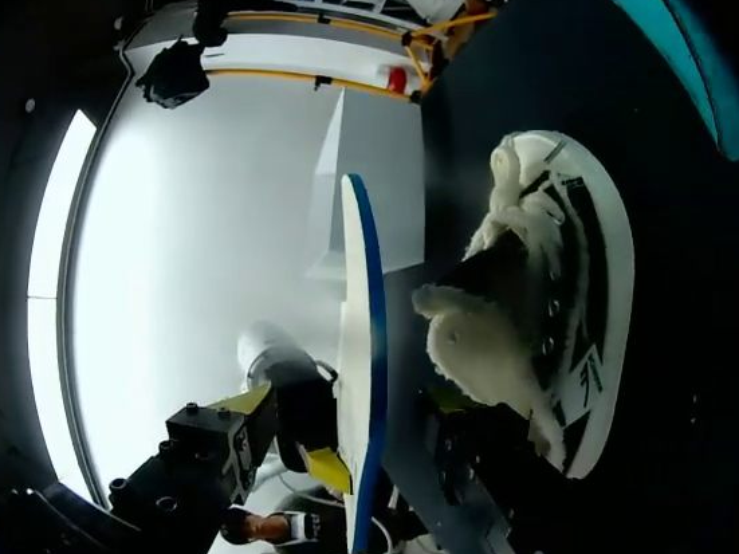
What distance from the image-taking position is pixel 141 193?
50.18 inches

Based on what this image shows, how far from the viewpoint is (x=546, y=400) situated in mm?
96

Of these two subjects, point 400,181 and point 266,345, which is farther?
point 400,181

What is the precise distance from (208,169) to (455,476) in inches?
71.33

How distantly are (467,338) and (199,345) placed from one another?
156.3 centimetres

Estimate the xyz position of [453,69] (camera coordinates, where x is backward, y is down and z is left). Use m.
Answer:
(-0.327, -0.311, -0.132)

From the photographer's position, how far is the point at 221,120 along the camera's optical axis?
1460mm

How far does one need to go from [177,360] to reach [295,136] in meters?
1.522

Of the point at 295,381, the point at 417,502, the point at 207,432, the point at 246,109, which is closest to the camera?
the point at 207,432

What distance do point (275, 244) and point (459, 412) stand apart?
1547 millimetres

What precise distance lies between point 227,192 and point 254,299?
0.647m

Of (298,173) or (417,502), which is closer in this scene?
(417,502)

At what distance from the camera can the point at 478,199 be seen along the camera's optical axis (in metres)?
0.293

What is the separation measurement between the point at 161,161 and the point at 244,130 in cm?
57.9

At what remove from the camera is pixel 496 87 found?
24.7 cm

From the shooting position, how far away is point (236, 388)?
137.4 centimetres

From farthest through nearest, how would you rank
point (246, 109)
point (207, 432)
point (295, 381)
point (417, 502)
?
point (246, 109) > point (417, 502) > point (295, 381) > point (207, 432)

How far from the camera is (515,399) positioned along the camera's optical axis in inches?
6.15

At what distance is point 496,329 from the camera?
0.106 m

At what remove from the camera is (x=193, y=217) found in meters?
1.373

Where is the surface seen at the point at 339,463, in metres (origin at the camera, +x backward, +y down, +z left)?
(-0.163, 0.127, 0.018)

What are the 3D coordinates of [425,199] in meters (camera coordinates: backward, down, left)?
(-0.416, -0.118, -0.086)

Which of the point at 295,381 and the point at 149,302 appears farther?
the point at 149,302
